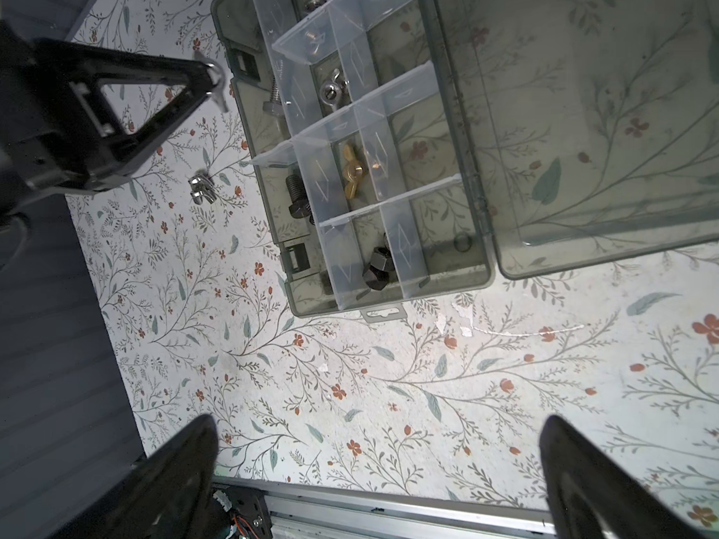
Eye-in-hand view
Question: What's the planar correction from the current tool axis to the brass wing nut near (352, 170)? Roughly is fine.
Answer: 1 inch to the left, then 0 inches up.

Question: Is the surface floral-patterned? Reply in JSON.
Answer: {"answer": "yes"}

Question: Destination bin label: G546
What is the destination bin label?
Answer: G546

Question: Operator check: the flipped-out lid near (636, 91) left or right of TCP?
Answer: Right.

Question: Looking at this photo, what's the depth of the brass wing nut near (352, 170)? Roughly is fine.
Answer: 12 inches.

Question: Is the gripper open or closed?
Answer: The gripper is open.

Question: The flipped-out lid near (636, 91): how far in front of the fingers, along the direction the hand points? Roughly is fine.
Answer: 7 inches.

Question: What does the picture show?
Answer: An open clear plastic organizer box holding assorted metal hardware sits on a white floral-patterned surface, with dark gripper parts and a black device at the edges.

